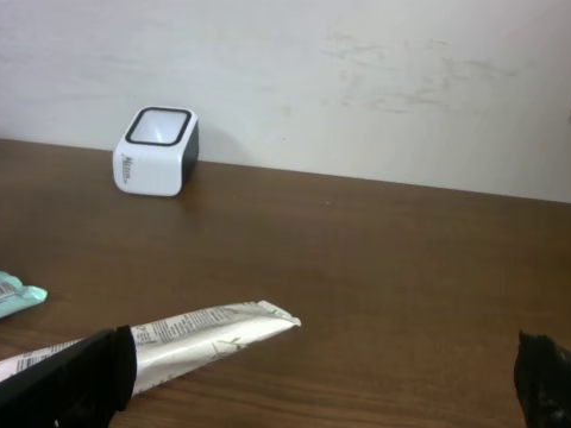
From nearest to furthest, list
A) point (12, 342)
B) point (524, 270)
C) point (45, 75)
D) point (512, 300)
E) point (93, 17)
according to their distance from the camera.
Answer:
point (12, 342) → point (512, 300) → point (524, 270) → point (93, 17) → point (45, 75)

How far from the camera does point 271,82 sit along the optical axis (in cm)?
57.7

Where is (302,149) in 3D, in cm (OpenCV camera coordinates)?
(2.9, -10.4, 62.0)

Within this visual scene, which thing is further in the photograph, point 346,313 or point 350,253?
point 350,253

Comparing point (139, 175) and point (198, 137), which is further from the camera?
point (198, 137)

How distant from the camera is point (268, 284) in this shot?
1.264 feet

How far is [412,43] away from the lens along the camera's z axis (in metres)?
0.52

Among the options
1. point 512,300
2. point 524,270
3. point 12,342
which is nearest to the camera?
point 12,342

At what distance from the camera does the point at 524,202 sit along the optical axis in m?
0.58

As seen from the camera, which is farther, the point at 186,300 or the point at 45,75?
the point at 45,75

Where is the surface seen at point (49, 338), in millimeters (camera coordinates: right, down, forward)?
(-186, 98, 319)

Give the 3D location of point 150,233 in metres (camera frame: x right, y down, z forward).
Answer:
(-0.154, 0.023, 0.457)

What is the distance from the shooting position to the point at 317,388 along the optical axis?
284mm

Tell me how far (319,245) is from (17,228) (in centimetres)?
34.1

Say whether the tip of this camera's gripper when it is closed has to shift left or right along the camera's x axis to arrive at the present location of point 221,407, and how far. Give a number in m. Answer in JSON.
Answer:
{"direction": "left", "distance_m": 0.051}

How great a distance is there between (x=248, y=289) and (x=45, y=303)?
0.17m

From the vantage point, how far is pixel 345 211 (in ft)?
1.74

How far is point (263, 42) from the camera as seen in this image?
553 millimetres

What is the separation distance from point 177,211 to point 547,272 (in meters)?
0.45

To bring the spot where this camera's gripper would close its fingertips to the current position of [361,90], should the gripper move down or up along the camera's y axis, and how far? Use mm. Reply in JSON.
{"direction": "up", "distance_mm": 216}

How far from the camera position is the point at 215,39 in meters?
0.56

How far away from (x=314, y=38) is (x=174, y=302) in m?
0.40

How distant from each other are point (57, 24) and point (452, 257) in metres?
0.64

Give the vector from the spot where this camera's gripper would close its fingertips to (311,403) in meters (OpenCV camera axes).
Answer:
(0.011, 0.100, 0.177)

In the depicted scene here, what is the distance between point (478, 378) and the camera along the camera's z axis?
29.3 cm

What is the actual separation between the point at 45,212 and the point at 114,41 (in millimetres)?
274

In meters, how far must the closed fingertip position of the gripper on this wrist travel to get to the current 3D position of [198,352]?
0.19
